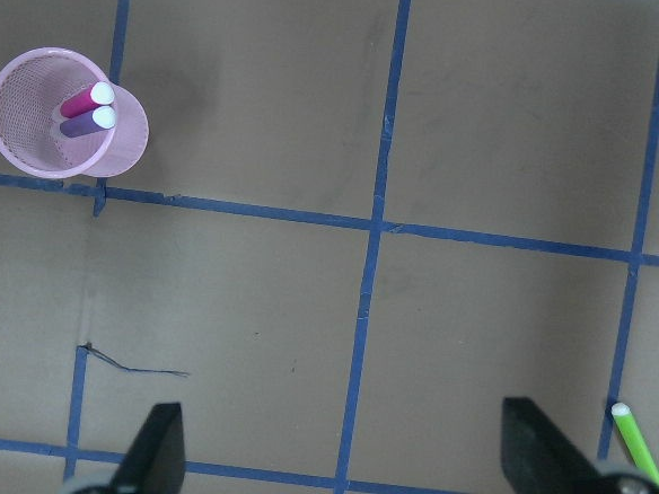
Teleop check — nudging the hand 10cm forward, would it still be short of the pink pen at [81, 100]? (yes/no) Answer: yes
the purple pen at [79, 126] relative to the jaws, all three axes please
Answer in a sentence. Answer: To bring the fingertips to the purple pen at [79, 126], the gripper must move 17.0cm to the left, 10.2cm up and 22.6cm forward.
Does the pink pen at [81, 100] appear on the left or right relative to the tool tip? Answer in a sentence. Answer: Relative to the end effector, the pink pen at [81, 100] falls on the left.
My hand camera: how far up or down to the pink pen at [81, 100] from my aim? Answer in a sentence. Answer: Viewed through the wrist-mounted camera, the pink pen at [81, 100] is displaced vertically from the gripper's boresight by 12.0cm up.
